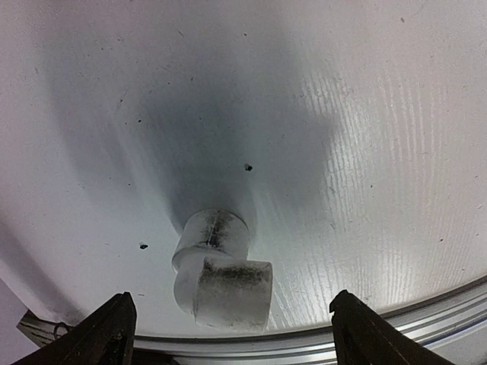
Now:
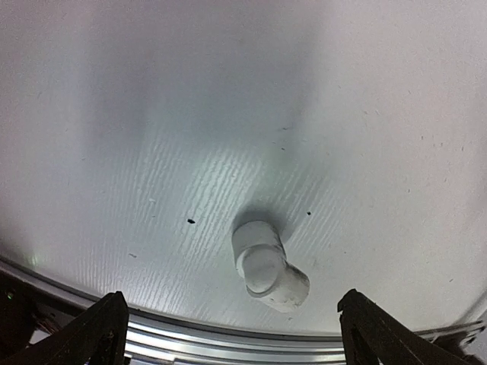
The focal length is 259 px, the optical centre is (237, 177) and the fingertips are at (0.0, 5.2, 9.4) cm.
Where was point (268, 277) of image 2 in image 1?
[186, 299]
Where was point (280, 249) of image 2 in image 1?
[207, 246]
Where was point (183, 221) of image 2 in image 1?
[140, 249]
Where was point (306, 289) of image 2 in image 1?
[259, 297]
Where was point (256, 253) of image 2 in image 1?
[181, 264]
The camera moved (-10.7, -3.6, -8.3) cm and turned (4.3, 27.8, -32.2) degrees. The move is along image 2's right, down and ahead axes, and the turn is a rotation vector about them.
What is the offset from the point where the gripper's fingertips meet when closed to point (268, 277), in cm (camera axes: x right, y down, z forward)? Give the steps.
Match in image 1: (186, 299)
Lens distortion: significant, but it mostly cancels in the depth
With the camera's turn undone = (186, 299) rotated by (-4.3, -27.8, 32.2) degrees = (-70, 262)
Parallax in x = -70 - 268 = -338 px
Pixels from centre = -70 - 237 = -307 px
Depth = (focal length * move right - pixels from centre * move ahead) / parallax = (259 * (-10.7) - (-307) * (-8.3)) / (-338) = (-2771.3 - 2548.1) / (-338) = -5319.4 / (-338) = 15.7 cm
Right of the camera: about 2.0 cm
Down from the camera: about 6.4 cm
Offset = (right, down, depth) - fingertips = (2.0, 6.4, 15.7) - (0.0, 5.2, 9.4) = (2.0, 1.2, 6.3) cm
If I closed now, would that point be between the fingertips? no
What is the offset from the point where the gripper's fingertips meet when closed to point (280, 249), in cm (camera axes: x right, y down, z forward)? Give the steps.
Match in image 1: (207, 246)
Lens distortion: small
With the camera's turn undone = (207, 246) rotated by (-4.3, -27.8, 32.2) degrees = (13, 211)
Parallax in x = 13 - 280 = -267 px
Pixels from centre = 13 - 237 = -224 px
Depth = (focal length * move right - pixels from centre * move ahead) / parallax = (259 * (-10.7) - (-224) * (-8.3)) / (-267) = (-2771.3 - 1859.2) / (-267) = -4630.5 / (-267) = 17.3 cm
Right of the camera: about 3.0 cm
Down from the camera: about 4.9 cm
Offset = (right, down, depth) - fingertips = (3.0, 4.9, 17.3) - (0.0, 5.2, 9.4) = (3.0, -0.3, 7.9) cm
If I closed now, would that point be between the fingertips? no
